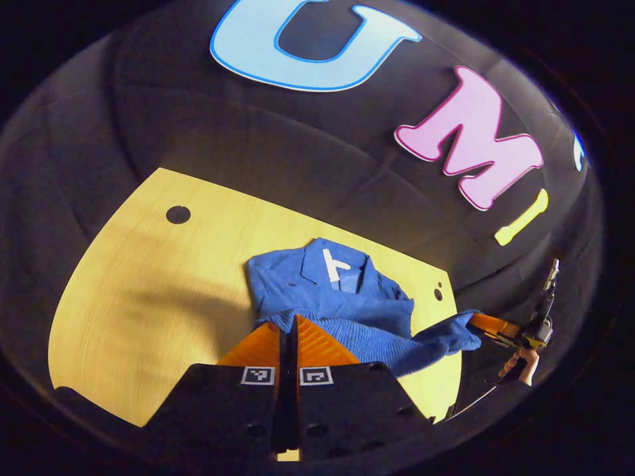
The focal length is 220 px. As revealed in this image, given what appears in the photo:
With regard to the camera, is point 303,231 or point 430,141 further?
point 303,231

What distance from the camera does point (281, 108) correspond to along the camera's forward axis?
31.5cm

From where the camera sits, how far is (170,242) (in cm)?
35.7

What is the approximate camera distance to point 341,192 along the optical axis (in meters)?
0.494

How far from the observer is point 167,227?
371mm

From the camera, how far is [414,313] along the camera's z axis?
1.751 feet

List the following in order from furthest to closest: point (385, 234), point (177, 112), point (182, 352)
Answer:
point (385, 234), point (177, 112), point (182, 352)

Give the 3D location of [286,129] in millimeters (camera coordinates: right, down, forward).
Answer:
(-52, -238, 357)

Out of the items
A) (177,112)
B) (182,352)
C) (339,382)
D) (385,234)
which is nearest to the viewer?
(339,382)

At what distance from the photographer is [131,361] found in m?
0.177

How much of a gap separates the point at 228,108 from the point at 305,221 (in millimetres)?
374

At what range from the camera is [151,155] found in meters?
0.389

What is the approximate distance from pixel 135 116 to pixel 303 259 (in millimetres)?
577

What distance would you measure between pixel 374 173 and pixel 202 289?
445 millimetres

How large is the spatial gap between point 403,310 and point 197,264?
1.620 feet

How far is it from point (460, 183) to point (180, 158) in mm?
693

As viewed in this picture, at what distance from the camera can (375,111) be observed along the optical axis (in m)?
0.318

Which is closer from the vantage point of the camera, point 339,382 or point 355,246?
point 339,382

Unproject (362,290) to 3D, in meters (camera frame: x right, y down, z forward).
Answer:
(0.106, 0.137, 0.472)

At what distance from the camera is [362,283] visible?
489 mm

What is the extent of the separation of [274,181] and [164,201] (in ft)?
0.909

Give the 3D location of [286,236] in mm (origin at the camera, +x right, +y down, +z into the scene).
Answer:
(-76, -5, 508)

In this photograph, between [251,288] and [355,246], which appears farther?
[355,246]
